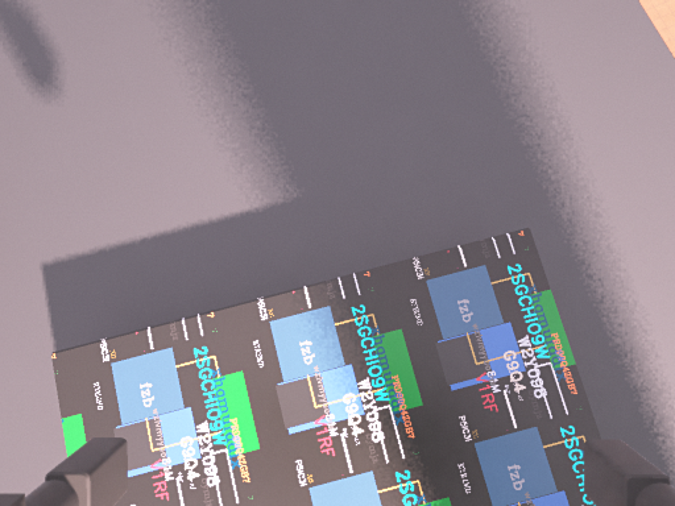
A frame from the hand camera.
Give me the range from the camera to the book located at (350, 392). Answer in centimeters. approx. 23 cm
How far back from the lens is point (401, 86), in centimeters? approx. 29 cm
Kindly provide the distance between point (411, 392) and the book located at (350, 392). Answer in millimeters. approx. 24 mm
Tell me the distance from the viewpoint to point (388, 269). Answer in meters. approx. 0.24 m
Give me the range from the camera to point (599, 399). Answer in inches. approx. 10 in
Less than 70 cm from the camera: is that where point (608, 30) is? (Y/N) Y
